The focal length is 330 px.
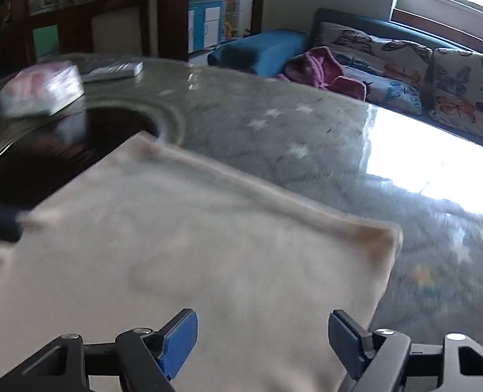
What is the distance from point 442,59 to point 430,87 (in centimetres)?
16.6

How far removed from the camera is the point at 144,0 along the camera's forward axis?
2134 mm

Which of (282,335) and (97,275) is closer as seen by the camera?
(282,335)

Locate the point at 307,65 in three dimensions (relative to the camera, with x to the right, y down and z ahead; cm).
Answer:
(28.2, -59.1, 136.6)

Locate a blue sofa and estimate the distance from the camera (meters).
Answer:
[331, 17], 1.605 meters

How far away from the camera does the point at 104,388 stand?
5.34 inches

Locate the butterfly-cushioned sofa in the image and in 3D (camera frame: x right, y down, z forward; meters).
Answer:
(461,77), at (1.077, -0.637, 1.300)

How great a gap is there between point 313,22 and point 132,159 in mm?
1737

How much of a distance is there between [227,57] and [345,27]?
0.763 meters

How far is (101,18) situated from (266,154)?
2730 mm

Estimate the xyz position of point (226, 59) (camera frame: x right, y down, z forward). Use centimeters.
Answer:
(-6.6, -55.3, 124.5)

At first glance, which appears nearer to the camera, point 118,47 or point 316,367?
point 316,367

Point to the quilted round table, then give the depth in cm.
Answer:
[461,240], 24.4 cm

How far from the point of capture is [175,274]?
0.203 meters

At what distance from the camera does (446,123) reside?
1.353 metres

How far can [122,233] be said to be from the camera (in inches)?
9.09

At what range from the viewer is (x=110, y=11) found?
7.339 ft

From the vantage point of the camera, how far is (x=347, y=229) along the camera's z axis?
23.9cm

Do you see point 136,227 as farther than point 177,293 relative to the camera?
Yes

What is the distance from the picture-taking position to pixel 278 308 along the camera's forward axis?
185mm
